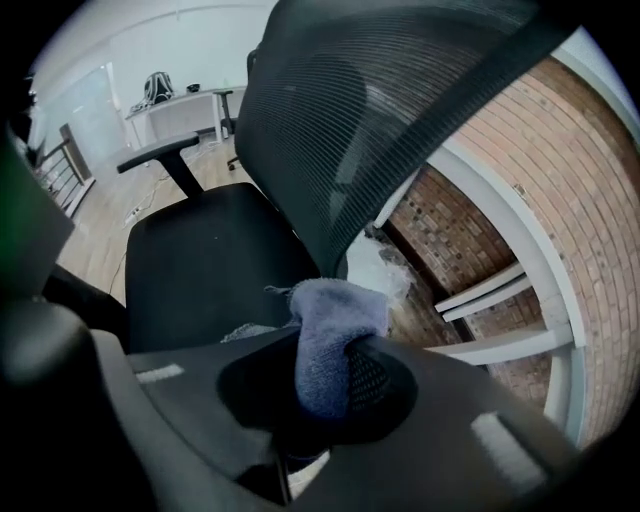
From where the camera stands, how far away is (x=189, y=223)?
1.043 feet

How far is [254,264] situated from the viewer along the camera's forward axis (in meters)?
0.298

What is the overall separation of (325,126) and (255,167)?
0.210 meters

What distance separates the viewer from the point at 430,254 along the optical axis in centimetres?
84.4

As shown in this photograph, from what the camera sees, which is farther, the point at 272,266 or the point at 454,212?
the point at 454,212

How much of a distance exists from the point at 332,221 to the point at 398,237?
1014 millimetres

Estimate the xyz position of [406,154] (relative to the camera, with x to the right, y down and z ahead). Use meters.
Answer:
(0.059, -0.073, 0.088)

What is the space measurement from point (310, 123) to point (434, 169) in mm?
849

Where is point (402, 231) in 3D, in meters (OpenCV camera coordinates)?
(0.547, -0.170, 0.978)

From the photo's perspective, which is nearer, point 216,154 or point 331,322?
point 331,322

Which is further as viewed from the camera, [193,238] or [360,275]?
[360,275]

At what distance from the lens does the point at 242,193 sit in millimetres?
407

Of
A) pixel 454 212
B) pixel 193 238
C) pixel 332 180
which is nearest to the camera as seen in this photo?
pixel 332 180

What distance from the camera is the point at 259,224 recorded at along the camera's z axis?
13.99 inches

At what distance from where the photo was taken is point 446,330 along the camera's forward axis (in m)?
0.766

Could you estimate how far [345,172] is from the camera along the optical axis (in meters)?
0.130

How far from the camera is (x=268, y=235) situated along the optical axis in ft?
1.124

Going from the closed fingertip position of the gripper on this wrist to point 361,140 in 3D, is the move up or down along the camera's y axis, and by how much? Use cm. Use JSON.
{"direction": "up", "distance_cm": 15.0}

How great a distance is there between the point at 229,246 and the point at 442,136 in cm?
38.4

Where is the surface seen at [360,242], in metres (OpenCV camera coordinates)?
(0.219, -0.080, 0.890)

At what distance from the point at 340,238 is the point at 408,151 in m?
0.105

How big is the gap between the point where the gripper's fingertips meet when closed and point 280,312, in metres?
0.175

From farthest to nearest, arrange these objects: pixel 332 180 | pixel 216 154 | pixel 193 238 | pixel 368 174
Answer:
pixel 216 154 > pixel 193 238 > pixel 332 180 > pixel 368 174

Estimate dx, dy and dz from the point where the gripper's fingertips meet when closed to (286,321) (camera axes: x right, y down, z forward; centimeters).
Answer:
(-6.0, 6.4, 14.5)

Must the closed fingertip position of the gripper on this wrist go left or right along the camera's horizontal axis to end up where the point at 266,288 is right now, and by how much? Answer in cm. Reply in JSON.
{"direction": "left", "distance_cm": 10.4}

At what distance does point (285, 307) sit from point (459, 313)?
1008mm

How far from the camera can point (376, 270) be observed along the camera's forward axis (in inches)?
31.48
